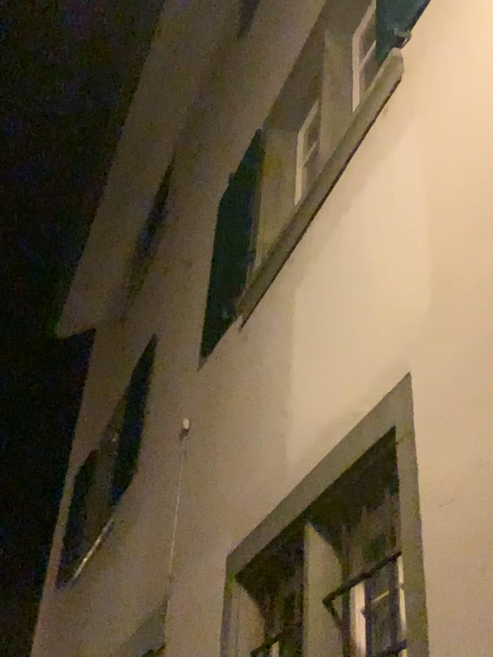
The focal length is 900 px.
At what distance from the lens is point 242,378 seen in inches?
189

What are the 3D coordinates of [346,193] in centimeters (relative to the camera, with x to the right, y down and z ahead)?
(44, -58, 389)

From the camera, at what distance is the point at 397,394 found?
293cm

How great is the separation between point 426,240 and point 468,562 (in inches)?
45.0

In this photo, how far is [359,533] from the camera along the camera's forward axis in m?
3.12

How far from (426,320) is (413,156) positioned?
74 cm

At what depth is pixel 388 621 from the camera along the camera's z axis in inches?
108

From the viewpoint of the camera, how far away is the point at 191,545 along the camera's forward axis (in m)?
4.86

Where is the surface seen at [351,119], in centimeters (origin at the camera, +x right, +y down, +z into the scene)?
(48, -96, 408)

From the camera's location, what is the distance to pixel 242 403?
15.4ft

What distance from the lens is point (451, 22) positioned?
3239mm

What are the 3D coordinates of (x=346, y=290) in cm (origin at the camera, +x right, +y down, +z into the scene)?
(40, -15, 360)

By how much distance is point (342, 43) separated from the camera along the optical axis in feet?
16.3

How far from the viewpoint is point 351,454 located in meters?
3.16
